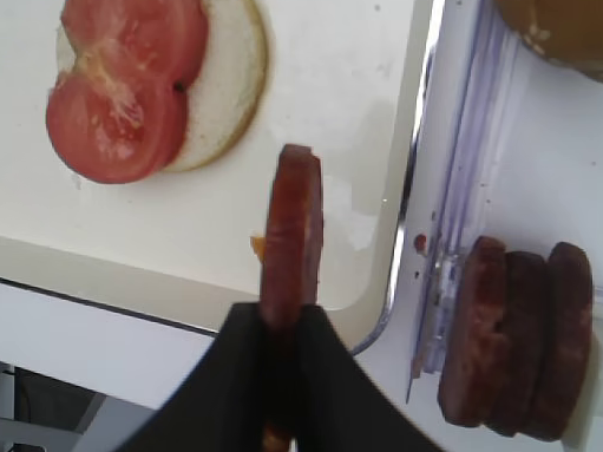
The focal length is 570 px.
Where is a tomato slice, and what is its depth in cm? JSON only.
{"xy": [117, 135], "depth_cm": 22.0}
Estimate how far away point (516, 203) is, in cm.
20.9
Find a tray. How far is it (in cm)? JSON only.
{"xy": [156, 247], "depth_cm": 25.4}
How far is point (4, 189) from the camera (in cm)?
27.1
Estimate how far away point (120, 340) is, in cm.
27.2
